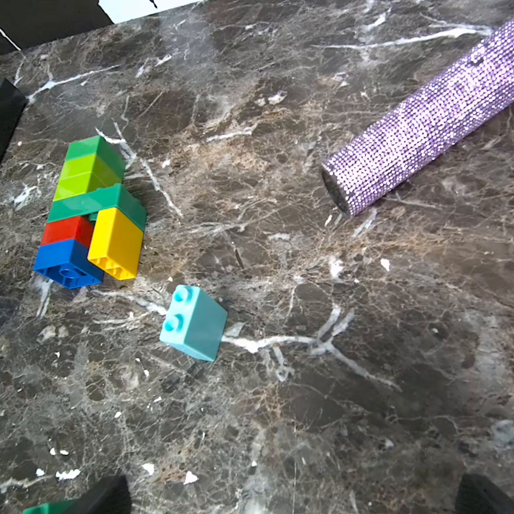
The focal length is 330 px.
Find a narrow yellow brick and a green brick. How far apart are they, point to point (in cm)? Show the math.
Narrow yellow brick: pixel (115, 243), depth: about 23.6 cm
Green brick: pixel (85, 204), depth: about 25.1 cm
Difference across the image: about 4.2 cm
Depth difference = 25.1 - 23.6 = 1.5 cm
Distance = sqrt(difference across the image^2 + depth difference^2) = sqrt(4.2^2 + 1.5^2) = 4.5 cm
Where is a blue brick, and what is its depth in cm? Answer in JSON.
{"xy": [193, 325], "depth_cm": 18.4}
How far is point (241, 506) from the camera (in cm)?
17.7
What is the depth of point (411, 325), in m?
0.188
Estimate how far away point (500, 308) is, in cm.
17.9
